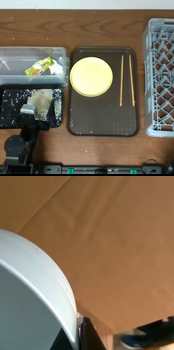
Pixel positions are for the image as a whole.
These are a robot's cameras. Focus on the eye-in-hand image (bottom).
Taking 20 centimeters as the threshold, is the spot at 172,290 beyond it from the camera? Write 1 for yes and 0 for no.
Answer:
1
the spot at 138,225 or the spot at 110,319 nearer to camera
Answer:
the spot at 138,225
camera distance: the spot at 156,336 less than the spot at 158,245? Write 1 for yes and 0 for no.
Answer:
0
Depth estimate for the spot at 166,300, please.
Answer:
44 centimeters
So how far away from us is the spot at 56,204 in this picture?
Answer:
33 centimeters
